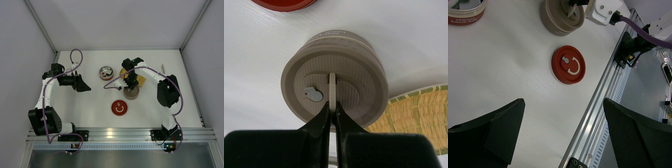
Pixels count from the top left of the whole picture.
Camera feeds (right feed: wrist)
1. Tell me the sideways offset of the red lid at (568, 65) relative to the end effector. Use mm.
16 millimetres to the right.
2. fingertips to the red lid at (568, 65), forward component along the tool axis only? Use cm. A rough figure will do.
About 22 centimetres.
